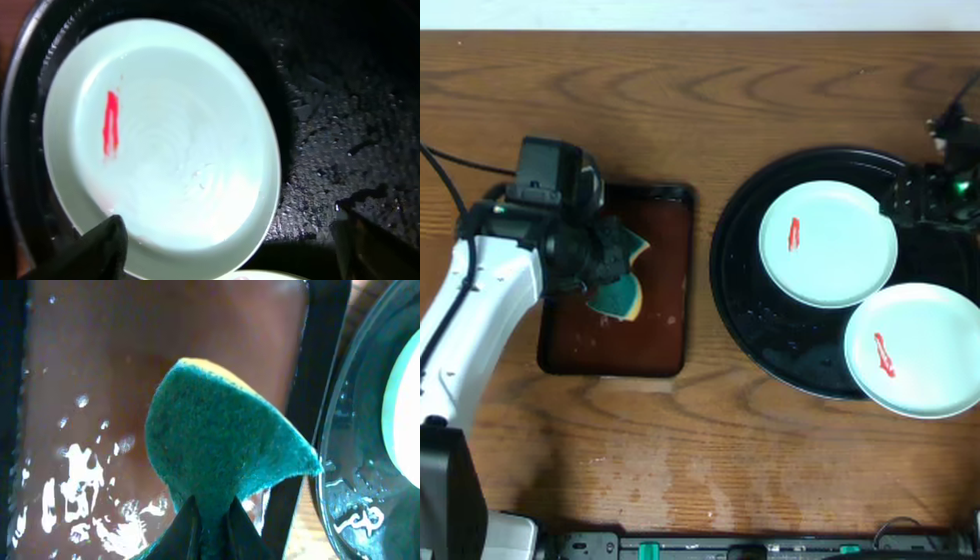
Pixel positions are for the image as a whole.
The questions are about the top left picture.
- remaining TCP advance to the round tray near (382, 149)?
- Roughly 2.7 in.
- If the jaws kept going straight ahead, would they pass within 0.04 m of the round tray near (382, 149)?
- nope
